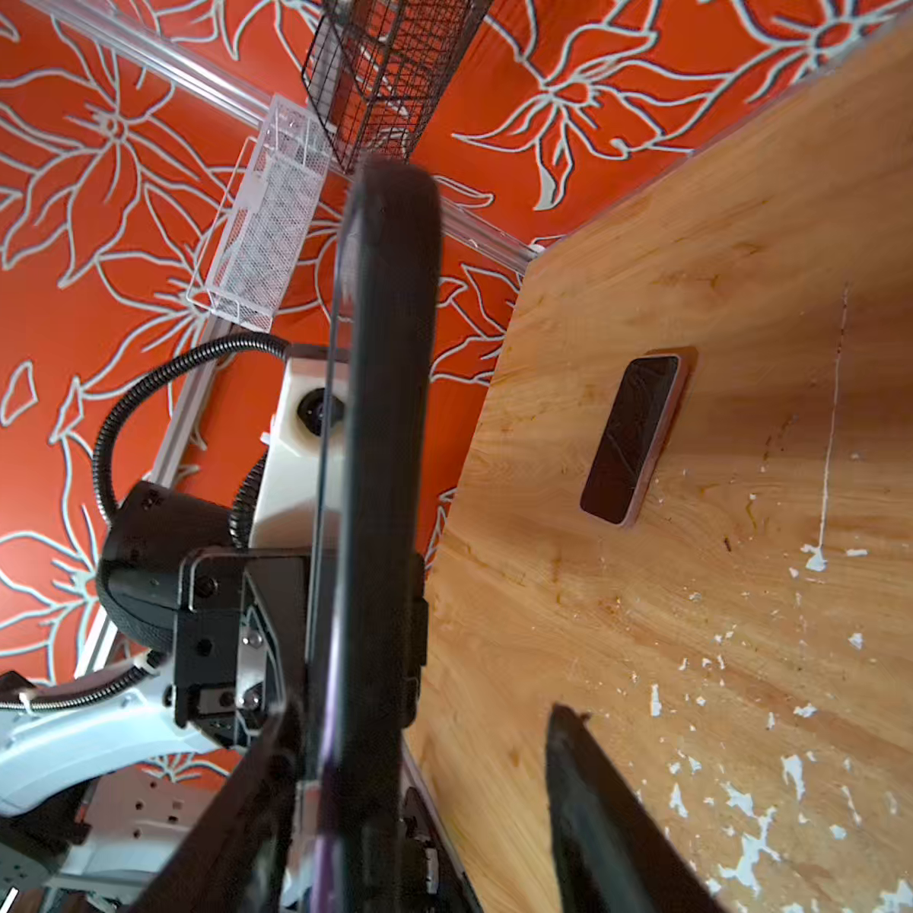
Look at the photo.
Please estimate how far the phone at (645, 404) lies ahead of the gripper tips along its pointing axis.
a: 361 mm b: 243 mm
a: 361 mm
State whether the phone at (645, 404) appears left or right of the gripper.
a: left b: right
b: right
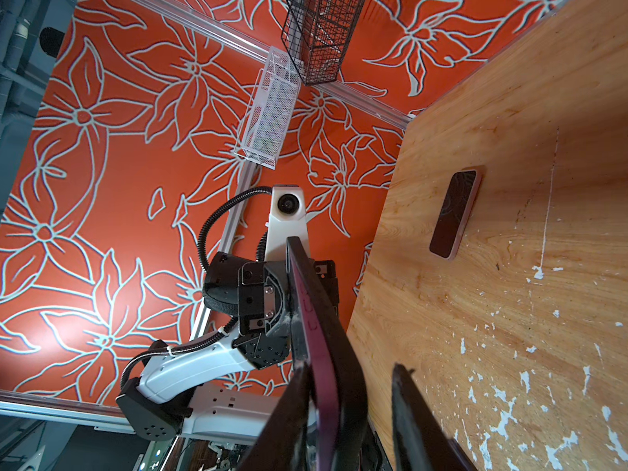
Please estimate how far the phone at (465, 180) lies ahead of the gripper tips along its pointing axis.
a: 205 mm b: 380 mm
b: 380 mm
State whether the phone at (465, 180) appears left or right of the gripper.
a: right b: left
a: right
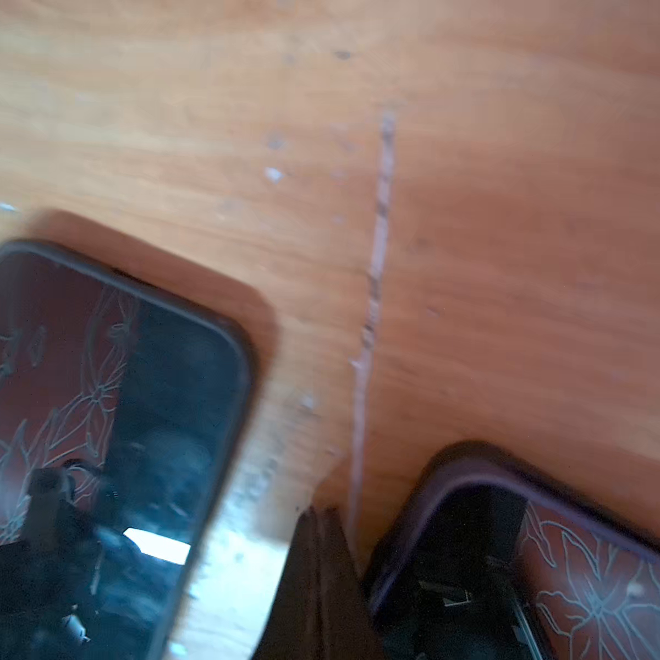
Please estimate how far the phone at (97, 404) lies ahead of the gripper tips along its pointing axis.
10 mm
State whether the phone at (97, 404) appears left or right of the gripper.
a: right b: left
b: left
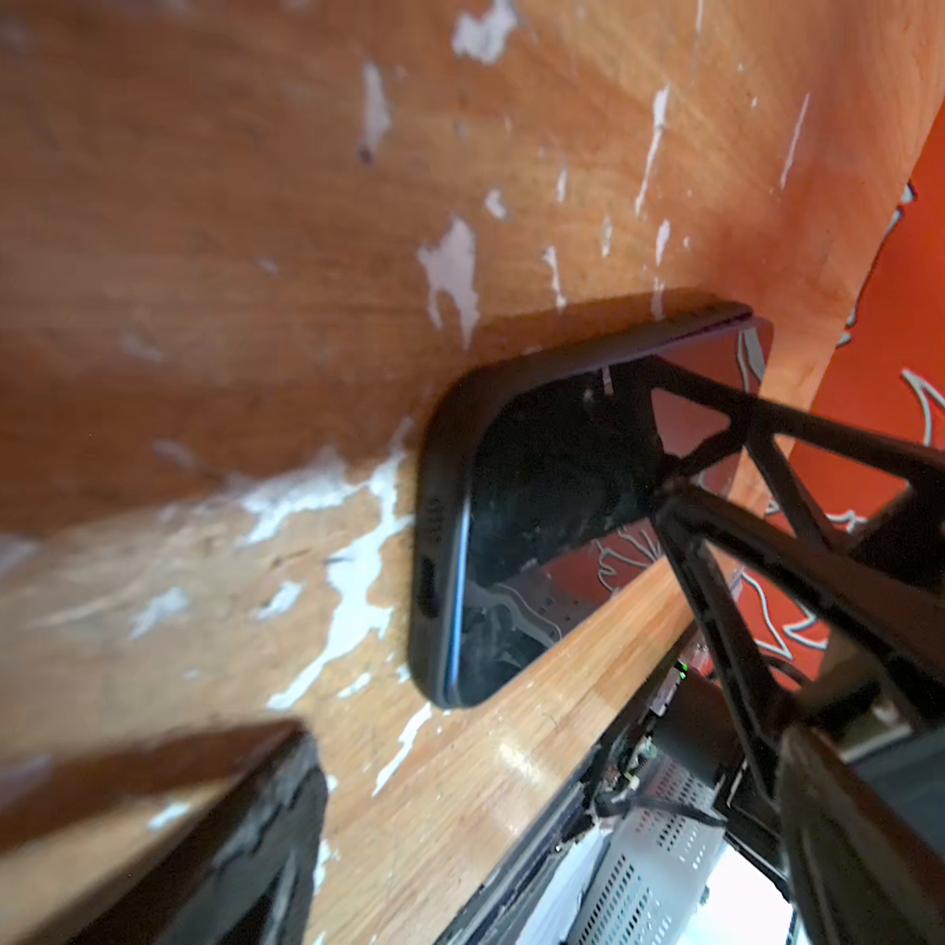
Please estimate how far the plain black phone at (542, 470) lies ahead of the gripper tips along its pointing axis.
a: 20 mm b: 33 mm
b: 33 mm
